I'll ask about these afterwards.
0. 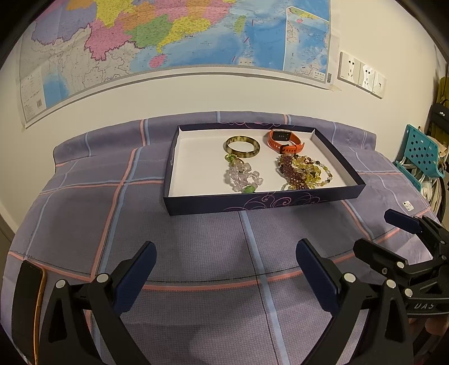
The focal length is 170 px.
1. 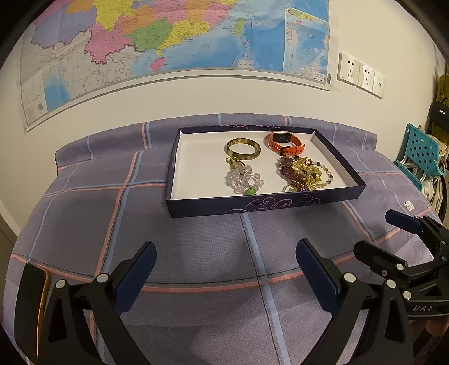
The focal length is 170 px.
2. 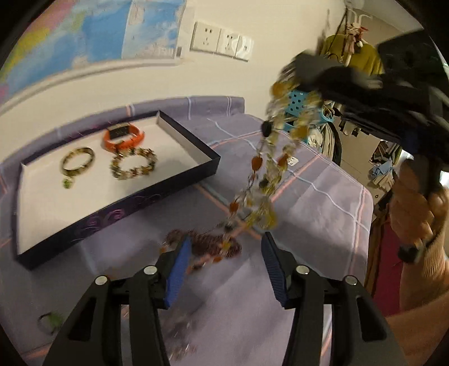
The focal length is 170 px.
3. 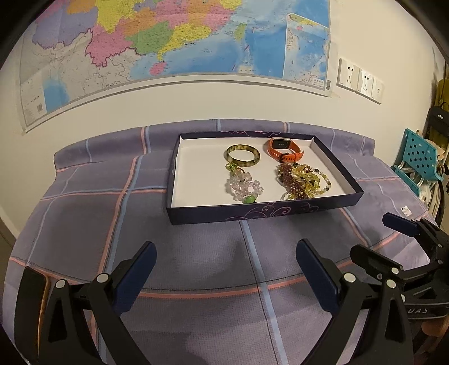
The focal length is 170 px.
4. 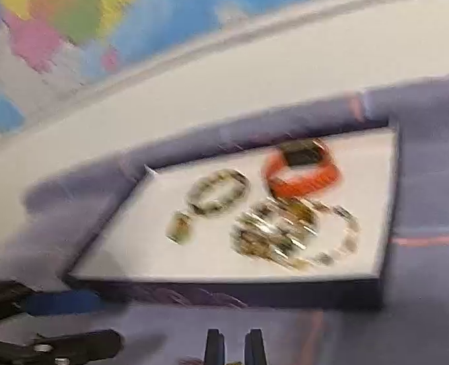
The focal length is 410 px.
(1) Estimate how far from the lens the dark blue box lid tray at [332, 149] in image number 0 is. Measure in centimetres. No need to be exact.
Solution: Estimated at 29 centimeters.
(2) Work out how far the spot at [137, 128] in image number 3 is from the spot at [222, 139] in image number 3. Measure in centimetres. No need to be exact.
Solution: roughly 20 centimeters
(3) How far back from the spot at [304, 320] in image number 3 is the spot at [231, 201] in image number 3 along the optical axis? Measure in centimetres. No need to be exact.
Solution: 11 centimeters, approximately.
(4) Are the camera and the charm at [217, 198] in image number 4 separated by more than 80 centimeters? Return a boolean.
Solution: False
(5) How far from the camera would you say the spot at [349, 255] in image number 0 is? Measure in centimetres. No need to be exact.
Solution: The spot at [349, 255] in image number 0 sits about 15 centimeters away.
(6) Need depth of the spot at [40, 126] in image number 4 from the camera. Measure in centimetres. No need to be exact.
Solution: Roughly 66 centimeters from the viewpoint.
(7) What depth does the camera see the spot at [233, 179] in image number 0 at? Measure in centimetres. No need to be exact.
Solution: 24 centimeters.
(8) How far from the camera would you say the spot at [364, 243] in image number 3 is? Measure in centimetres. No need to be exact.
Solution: Somewhere near 18 centimeters.
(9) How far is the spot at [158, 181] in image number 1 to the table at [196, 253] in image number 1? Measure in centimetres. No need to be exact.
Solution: Around 13 centimeters.
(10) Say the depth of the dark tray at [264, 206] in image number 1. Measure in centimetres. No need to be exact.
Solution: About 21 centimeters from the camera.
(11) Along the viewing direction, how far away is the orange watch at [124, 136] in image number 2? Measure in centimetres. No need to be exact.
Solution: Close to 26 centimeters.
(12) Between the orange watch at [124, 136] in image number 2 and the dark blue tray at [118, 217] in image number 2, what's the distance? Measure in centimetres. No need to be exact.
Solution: My estimate is 18 centimeters.
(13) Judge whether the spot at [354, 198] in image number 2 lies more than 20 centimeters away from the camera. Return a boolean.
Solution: True
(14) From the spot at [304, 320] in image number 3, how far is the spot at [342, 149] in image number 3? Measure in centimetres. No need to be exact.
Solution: Straight line: 51 centimeters.
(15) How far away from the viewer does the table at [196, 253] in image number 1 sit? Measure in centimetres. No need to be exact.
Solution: Around 17 centimeters.
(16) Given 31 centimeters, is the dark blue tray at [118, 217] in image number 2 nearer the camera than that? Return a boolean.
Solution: True
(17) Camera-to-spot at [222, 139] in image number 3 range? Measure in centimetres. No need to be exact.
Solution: Maybe 33 centimeters.
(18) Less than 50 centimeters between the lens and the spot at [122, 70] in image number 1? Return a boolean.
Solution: True
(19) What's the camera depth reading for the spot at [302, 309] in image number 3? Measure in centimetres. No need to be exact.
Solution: 13 centimeters from the camera.
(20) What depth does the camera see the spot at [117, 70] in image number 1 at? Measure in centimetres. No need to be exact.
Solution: The depth is 25 centimeters.
